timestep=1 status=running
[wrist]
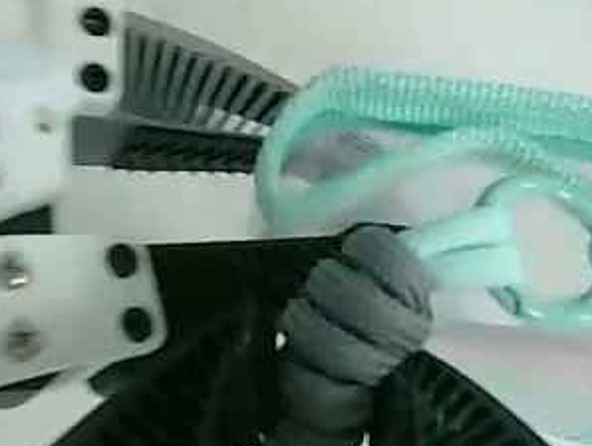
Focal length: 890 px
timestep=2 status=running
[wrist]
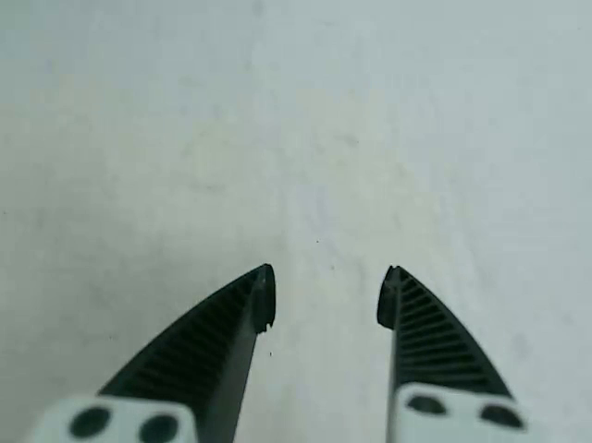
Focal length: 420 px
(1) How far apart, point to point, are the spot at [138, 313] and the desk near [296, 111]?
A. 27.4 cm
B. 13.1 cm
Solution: B
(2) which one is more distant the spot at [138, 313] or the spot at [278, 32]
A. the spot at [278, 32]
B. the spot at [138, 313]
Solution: A
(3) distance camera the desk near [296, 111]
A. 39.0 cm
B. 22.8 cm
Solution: B
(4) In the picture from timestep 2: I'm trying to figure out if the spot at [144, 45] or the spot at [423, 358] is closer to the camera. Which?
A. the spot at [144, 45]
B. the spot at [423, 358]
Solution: B
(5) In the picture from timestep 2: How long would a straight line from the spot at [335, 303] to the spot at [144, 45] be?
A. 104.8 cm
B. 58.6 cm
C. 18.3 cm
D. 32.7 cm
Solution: C
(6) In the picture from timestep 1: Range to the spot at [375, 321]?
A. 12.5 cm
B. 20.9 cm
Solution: A
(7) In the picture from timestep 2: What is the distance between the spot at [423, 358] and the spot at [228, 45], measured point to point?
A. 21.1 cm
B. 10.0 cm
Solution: A
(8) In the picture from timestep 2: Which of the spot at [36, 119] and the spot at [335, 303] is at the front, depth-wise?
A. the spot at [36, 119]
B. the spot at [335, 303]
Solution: B
